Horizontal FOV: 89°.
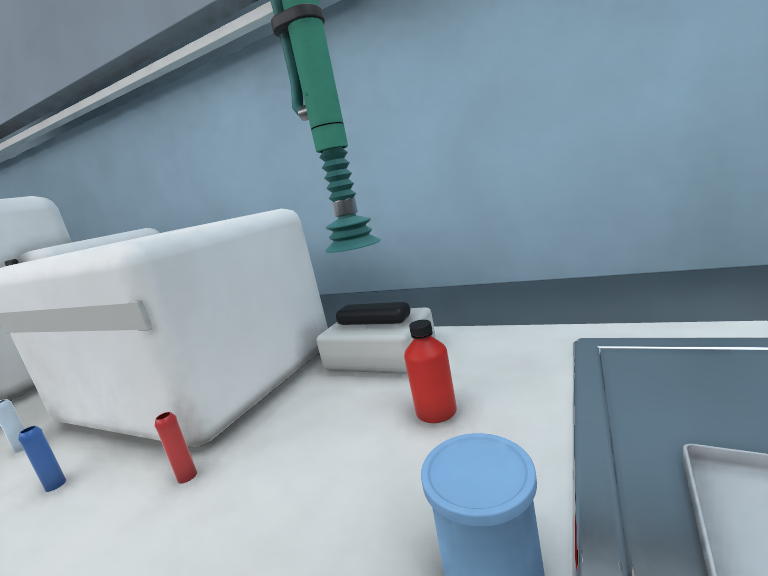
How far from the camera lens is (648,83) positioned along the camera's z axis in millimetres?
737

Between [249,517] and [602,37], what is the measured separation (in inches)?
38.31

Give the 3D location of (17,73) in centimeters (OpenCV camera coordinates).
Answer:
(-122.4, -71.6, 129.7)

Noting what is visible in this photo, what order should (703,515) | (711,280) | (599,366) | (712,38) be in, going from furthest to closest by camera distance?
(711,280) → (712,38) → (599,366) → (703,515)

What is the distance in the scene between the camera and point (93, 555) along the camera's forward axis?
40.3cm

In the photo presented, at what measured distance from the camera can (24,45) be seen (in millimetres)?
1238

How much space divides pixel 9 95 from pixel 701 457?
2057 millimetres

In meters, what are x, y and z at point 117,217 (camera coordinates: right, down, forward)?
(-1.052, -0.278, 1.533)

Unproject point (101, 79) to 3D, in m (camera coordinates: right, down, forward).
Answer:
(-0.886, -0.654, 1.217)

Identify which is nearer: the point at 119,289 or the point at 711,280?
the point at 119,289

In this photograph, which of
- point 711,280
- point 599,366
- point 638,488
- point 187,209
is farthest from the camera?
point 187,209

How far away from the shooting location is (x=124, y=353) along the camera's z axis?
0.525 meters

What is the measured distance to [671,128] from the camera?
2.440 feet

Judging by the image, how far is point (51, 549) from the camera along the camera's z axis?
16.67 inches

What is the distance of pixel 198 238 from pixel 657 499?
1.968 feet

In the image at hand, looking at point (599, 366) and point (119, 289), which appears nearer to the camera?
point (119, 289)

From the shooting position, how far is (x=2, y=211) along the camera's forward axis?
88.8cm

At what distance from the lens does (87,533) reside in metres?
0.436

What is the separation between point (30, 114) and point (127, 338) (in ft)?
4.765

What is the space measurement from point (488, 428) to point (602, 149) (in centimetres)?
64.8

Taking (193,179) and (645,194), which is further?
(193,179)

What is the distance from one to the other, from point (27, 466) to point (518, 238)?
1.011 m

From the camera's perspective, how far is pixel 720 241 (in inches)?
30.20
